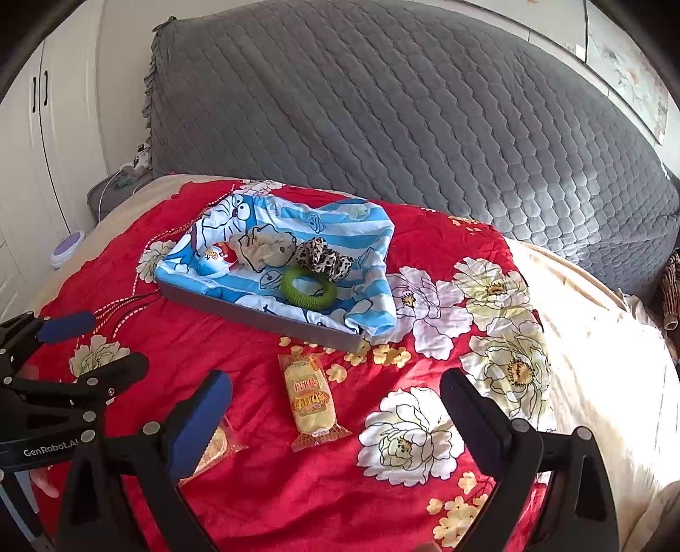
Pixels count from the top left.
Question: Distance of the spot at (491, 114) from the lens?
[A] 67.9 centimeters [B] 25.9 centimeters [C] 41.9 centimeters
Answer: C

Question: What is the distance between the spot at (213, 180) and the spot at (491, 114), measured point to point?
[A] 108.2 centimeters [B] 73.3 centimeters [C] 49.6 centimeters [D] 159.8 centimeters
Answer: B

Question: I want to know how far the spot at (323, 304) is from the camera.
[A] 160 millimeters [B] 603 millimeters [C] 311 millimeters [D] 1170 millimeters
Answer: C

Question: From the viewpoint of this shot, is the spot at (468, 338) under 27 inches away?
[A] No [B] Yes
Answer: B

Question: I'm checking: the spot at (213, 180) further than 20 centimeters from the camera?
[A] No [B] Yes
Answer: B

